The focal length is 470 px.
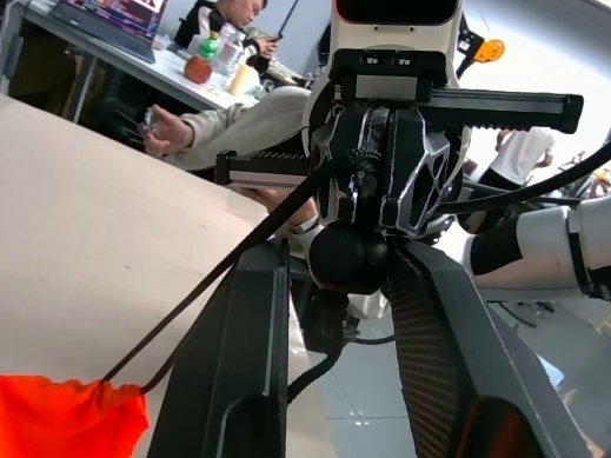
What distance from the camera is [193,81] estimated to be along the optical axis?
1.353m

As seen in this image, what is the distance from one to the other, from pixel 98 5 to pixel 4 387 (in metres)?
1.378

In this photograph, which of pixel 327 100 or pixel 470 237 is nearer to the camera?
pixel 327 100

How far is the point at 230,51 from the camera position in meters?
1.366

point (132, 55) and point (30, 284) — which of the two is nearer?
point (30, 284)

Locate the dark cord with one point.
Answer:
[207,279]

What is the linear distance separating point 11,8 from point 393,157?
1379 millimetres

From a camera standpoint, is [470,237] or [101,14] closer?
[470,237]

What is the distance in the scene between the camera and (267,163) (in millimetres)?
167

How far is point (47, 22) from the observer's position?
116.1 cm

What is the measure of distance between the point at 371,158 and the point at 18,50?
137.6 centimetres

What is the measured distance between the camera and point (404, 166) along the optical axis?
4.06 inches

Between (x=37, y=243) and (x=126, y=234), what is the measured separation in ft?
0.297

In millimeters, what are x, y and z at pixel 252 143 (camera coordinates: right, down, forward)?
(-121, -196, 1048)

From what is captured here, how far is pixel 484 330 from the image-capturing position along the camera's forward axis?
0.067m

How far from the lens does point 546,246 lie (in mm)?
302

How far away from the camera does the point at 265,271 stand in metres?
0.084

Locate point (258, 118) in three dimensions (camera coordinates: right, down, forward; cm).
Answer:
(-10.7, -25.3, 104.7)
